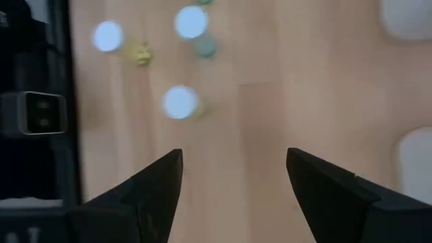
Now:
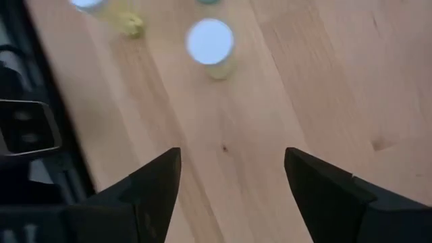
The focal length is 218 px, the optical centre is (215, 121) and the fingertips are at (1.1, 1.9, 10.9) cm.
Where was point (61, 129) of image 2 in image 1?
[68, 117]
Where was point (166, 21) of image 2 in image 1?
[168, 60]
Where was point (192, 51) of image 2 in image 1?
[166, 105]
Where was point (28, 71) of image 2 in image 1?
[57, 66]
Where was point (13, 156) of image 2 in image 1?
[28, 135]
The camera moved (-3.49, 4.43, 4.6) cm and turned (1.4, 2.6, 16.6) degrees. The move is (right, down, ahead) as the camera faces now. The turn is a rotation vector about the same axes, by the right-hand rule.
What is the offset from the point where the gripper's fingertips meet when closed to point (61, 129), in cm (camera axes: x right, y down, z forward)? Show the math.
Match in image 1: (68, 117)
Lens distortion: small
Without the rotation = (68, 117) rotated by (-1.4, -2.6, -16.6) degrees = (59, 167)
Parallax in y = 167 - 129 = 38 px
Pixels from centre = 167 - 121 = 46 px
Depth = (focal length × move down - pixels from centre × move ahead) / parallax = (218 × 4.43 - 46 × 4.6) / 38 = (965.74 - 211.6) / 38 = 754.14 / 38 = 19.8 cm
Right of the camera ≈ -14.2 cm
Down from the camera ≈ 0.8 cm
From the fingertips = (right, down, depth) - fingertips = (-14.2, 0.8, 19.8) - (1.1, 1.9, 10.9) = (-15.3, -1.1, 8.9) cm
Would closing now pinch that exact spot? no
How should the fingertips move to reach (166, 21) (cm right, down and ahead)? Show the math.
Match in image 1: (168, 60)
Lens distortion: small
Without the rotation = (168, 60) rotated by (-1.4, -2.6, -16.6) degrees = (143, 82)
Parallax in y = 82 - 21 = 61 px
Pixels from centre = 82 - 121 = -39 px
Depth = (focal length × move down - pixels from centre × move ahead) / parallax = (218 × 4.43 - (-39) × 4.6) / 61 = (965.74 - (-179.4)) / 61 = 1145.14 / 61 = 18.8 cm
Right of the camera = (x - centre x) × depth / focal length = (166 - 215) × 18.8 / 218 = -4.2 cm
Down from the camera = (y - centre y) × depth / focal length = (21 - 121) × 18.8 / 218 = -8.6 cm
From the fingertips = (right, down, depth) - fingertips = (-4.2, -8.6, 18.8) - (1.1, 1.9, 10.9) = (-5.3, -10.5, 7.9) cm
Would closing now pinch that exact spot? no
